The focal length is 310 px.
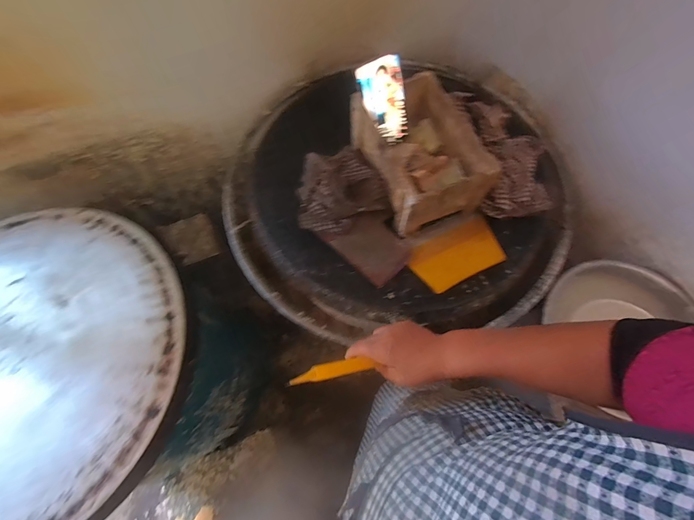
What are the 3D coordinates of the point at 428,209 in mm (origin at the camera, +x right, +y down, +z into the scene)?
(139, -86, 525)

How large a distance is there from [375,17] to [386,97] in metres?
0.574

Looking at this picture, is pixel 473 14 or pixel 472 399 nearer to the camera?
pixel 472 399

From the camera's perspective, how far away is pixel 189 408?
65.3 cm

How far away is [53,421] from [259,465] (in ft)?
2.187

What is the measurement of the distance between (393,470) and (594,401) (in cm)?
20.9

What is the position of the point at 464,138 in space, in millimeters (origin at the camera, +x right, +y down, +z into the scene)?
(210, -218, 551)

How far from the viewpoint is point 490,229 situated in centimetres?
60.2

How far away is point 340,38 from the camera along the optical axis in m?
1.000

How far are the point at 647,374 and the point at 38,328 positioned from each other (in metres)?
0.882

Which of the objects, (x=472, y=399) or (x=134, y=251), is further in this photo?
(x=134, y=251)

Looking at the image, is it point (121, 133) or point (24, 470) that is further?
point (121, 133)

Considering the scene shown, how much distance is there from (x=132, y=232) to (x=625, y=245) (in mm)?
1085

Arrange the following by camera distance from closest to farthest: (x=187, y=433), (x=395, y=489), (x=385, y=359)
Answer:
(x=395, y=489) < (x=385, y=359) < (x=187, y=433)

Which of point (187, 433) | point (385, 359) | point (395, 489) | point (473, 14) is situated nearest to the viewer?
point (395, 489)

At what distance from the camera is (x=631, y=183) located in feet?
1.967

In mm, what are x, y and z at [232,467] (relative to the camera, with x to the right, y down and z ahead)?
(-368, 666, 985)

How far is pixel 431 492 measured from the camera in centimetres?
25.3

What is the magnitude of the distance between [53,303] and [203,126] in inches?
22.56

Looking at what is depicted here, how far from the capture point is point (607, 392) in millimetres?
291

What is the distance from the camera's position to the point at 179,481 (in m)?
0.976

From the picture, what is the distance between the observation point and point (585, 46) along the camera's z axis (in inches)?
21.74

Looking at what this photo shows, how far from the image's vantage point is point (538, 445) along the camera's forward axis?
208 millimetres
